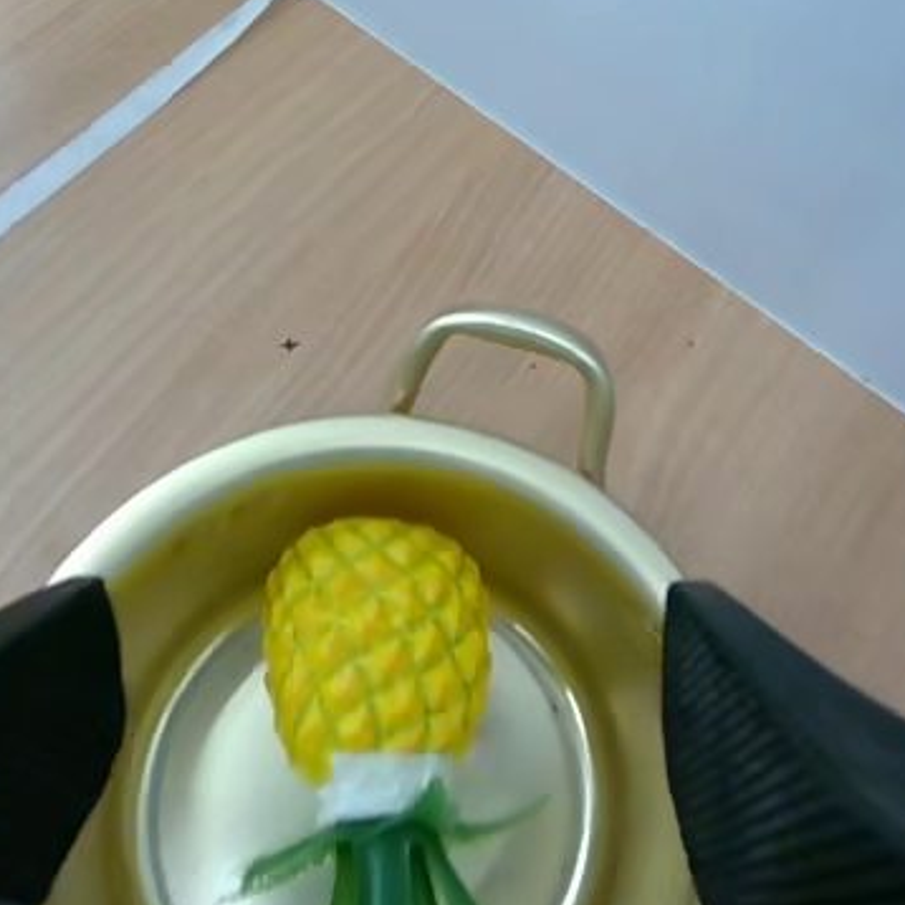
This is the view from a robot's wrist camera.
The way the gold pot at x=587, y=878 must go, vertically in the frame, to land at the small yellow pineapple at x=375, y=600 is up.
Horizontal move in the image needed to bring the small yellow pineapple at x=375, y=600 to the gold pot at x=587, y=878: right.
